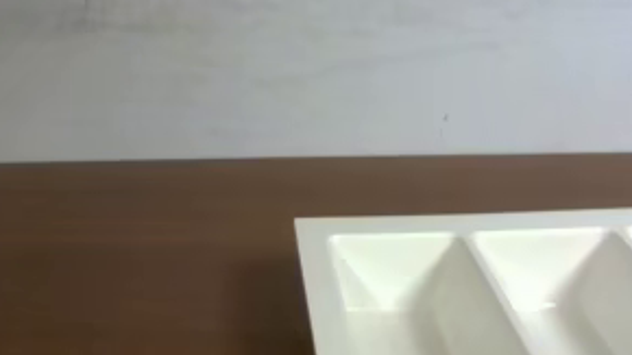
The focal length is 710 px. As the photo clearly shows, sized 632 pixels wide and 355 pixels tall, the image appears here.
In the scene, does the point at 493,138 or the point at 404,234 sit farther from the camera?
the point at 493,138

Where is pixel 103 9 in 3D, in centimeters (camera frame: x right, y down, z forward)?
(-17.5, -13.8, 57.6)

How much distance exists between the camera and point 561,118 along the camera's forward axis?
2.111ft

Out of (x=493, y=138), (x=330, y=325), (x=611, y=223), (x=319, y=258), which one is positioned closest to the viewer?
(x=330, y=325)

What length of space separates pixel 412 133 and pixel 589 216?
224 mm

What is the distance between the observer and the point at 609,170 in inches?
24.42

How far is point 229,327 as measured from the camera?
0.407m

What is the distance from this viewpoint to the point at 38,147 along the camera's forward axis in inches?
24.28

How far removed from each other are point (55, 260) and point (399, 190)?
0.893 ft

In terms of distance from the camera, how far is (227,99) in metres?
0.614

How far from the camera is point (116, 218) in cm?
52.7

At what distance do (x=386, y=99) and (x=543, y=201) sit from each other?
15.1cm

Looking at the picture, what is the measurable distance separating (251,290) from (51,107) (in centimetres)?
28.4

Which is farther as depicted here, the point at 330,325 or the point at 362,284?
the point at 362,284

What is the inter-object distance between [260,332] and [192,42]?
0.285 meters

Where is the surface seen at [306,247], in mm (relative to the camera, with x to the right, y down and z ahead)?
(-6, 38, 389)

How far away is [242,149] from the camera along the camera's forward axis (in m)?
0.633

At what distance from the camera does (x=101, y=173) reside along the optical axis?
1.976 feet

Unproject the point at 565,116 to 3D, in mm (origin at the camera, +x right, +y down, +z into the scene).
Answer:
(204, -49, 643)

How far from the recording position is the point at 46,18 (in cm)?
57.5

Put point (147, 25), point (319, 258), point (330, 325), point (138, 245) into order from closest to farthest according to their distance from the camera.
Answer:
point (330, 325) < point (319, 258) < point (138, 245) < point (147, 25)

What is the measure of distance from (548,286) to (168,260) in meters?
0.235

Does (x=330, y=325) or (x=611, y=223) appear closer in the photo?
(x=330, y=325)
